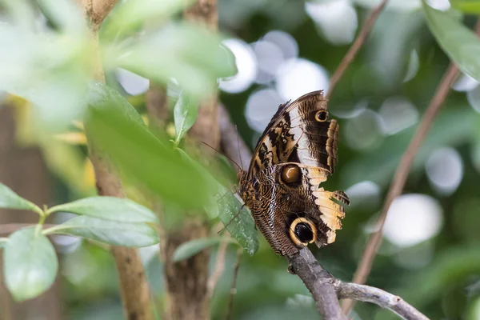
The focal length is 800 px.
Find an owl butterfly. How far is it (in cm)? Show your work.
Position in the image: (295, 178)
Endpoints: (289, 254), (302, 96)
Span in pixels = sqrt((302 - 289)^2 + (254 - 96)^2) = 159 px
Actual span ≈ 6.8 cm
Depth = focal length * actual span / span in pixels = 800 * 6.8 / 159 = 34.2 cm
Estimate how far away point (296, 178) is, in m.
0.342
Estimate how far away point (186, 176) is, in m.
0.186
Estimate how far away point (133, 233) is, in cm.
26.4
